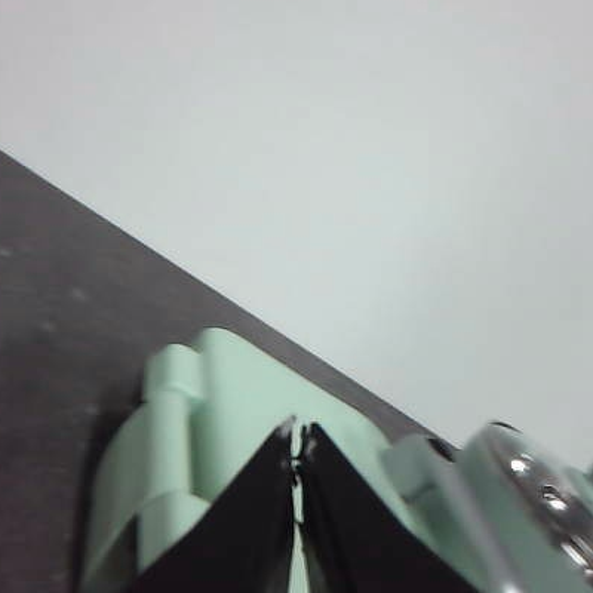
[request] Which way should you move, and how far in each direction, so you point directly at the lid?
[reply] 174 millimetres to the right; 209 millimetres down
[request] would 400 millimetres of forward travel leave the gripper short of the lid
(yes/no)
[reply] No
